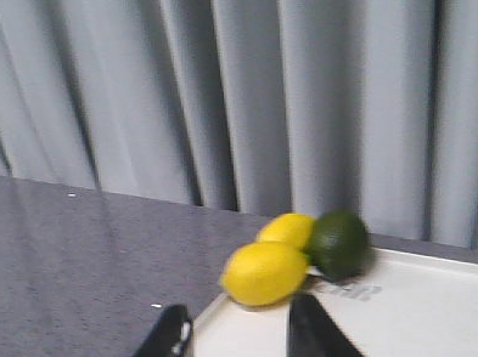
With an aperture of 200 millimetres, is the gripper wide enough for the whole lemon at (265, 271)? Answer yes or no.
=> yes
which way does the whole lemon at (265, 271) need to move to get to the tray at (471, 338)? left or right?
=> right
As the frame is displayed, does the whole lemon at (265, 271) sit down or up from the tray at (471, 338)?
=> up
